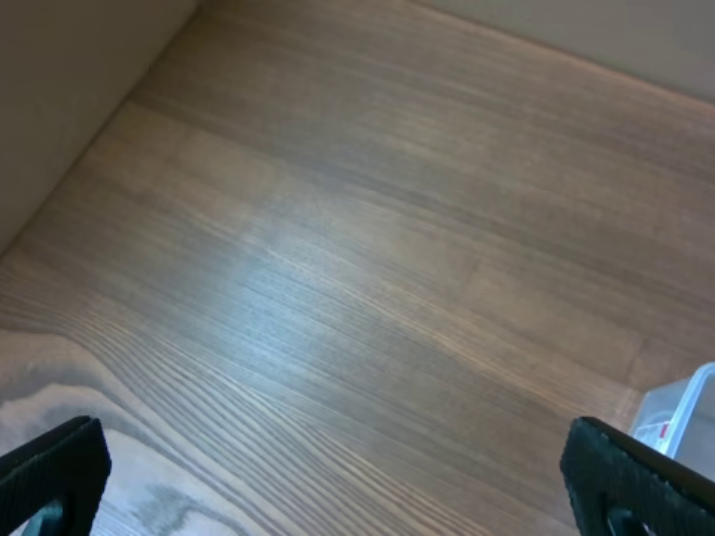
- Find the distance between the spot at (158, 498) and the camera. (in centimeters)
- The depth is 43.2 cm.
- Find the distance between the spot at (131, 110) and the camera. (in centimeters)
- The depth is 58.0 cm.
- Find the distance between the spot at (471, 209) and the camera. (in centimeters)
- The depth is 50.8 cm.
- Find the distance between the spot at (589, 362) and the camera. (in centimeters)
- The depth is 44.9 cm.
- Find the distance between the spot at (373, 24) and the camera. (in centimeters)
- The depth is 60.1 cm.
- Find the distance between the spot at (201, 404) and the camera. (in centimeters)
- The depth is 45.8 cm.
